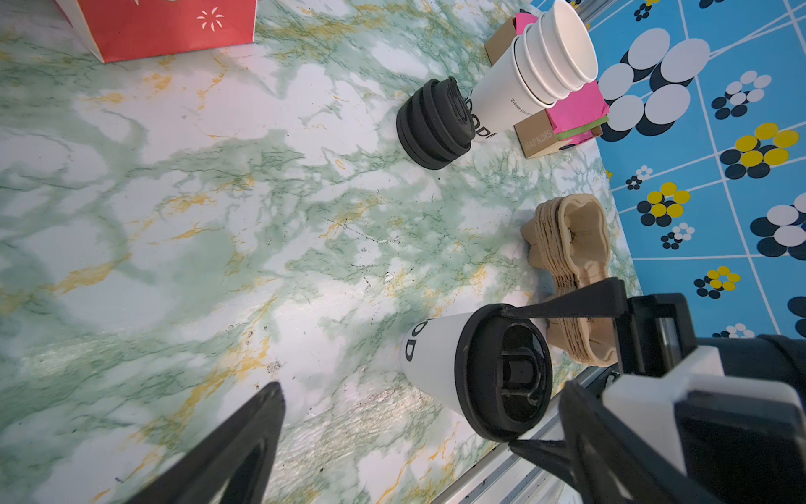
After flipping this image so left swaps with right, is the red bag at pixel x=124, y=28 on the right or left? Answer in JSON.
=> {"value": "right"}
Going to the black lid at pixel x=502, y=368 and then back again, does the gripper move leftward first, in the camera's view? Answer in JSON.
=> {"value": "no"}
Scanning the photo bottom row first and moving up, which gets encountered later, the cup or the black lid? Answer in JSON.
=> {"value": "the cup"}
